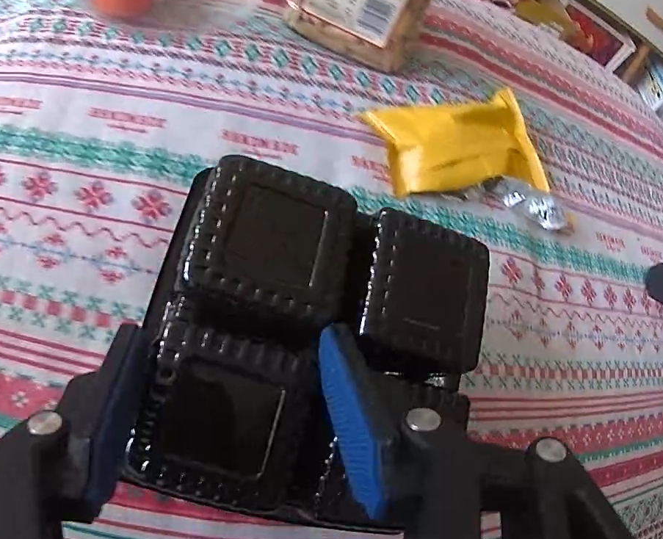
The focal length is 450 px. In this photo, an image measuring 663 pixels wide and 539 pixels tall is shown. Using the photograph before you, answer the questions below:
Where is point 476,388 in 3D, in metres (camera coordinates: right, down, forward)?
(0.076, 0.061, 0.217)

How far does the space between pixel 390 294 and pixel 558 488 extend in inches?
3.08

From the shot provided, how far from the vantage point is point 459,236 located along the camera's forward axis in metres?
0.151

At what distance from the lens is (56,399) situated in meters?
0.148

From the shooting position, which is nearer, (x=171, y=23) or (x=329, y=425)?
(x=329, y=425)

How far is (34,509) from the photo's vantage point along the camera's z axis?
49mm

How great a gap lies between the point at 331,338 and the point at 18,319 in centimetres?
13.3

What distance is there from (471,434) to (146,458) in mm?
161

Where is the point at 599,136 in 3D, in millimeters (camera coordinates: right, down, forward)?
(262, -114, 362)

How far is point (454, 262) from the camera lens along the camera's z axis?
147 mm

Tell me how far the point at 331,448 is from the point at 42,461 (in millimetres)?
76

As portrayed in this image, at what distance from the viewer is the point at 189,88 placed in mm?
222

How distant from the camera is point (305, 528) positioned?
164 millimetres

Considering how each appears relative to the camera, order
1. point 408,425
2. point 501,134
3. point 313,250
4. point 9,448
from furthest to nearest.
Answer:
1. point 501,134
2. point 313,250
3. point 408,425
4. point 9,448

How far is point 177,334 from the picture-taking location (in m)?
0.110

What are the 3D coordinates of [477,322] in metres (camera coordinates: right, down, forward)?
(0.049, 0.018, 0.145)

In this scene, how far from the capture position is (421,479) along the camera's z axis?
0.234ft

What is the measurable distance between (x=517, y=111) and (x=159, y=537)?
0.310 meters

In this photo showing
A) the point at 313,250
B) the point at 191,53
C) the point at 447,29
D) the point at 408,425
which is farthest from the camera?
the point at 447,29

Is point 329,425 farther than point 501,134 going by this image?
No

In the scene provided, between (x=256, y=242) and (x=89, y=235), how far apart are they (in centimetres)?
9.9

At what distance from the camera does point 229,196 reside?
12.6 cm

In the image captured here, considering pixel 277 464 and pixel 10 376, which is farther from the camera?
pixel 10 376
